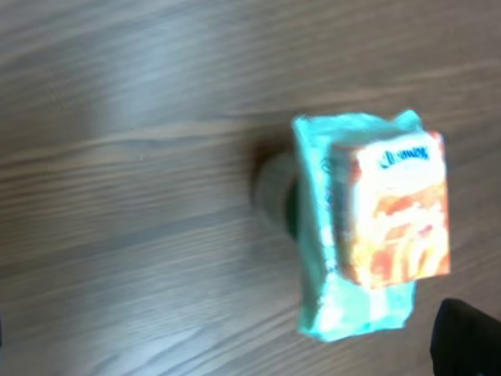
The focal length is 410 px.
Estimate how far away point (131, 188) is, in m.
0.297
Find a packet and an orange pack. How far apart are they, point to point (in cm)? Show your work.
Packet: at (347, 309), depth ≈ 22.6 cm
Orange pack: at (391, 220), depth ≈ 20.3 cm
Difference in the image plane ≈ 5.4 cm
Depth difference = 22.6 - 20.3 = 2.3 cm
Straight-line distance = sqrt(difference in the image plane^2 + depth difference^2) = sqrt(5.4^2 + 2.3^2) = 5.9 cm
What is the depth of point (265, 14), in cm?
30.1
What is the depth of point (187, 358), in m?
0.331
